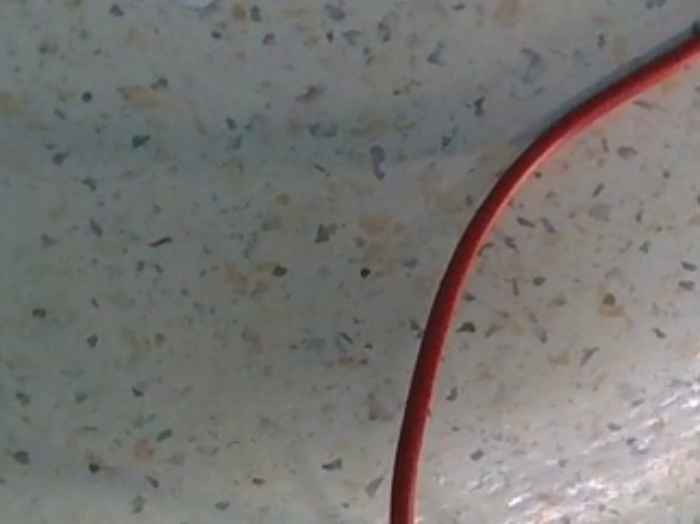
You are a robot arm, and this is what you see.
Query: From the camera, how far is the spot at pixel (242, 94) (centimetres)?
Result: 12.7 cm
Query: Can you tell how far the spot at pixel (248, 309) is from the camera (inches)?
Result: 5.2 in
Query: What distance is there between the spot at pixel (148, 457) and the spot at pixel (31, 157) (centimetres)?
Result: 4.8 cm
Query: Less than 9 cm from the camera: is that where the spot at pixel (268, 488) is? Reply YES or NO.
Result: NO
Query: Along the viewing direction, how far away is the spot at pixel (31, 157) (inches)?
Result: 5.1 in
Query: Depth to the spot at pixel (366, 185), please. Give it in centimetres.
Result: 12.9 cm
